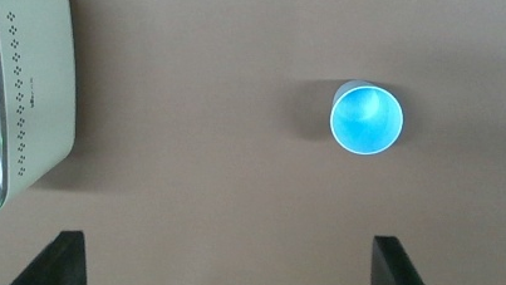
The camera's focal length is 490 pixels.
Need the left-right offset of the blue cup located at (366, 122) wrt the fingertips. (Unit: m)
Right 0.136 metres.
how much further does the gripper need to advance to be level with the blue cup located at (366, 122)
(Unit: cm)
41.9 centimetres.
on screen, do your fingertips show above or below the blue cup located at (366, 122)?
Below.
